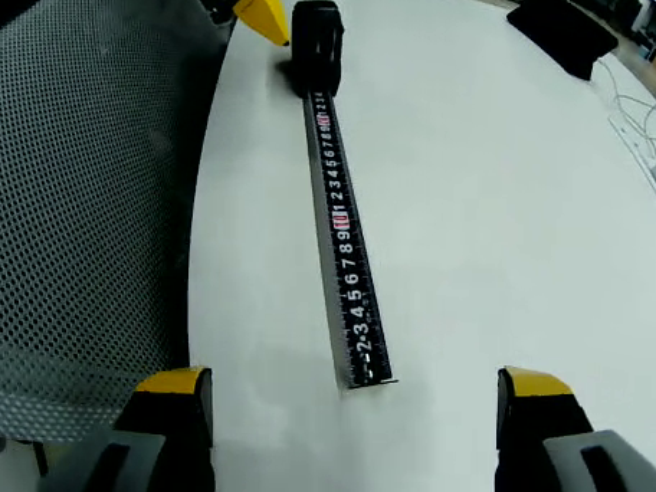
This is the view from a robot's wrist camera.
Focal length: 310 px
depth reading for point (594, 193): 239 mm
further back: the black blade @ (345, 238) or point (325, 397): the black blade @ (345, 238)
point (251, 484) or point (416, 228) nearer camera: point (251, 484)
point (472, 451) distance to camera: 144 mm
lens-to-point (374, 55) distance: 315 mm
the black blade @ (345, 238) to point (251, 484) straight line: 167 mm
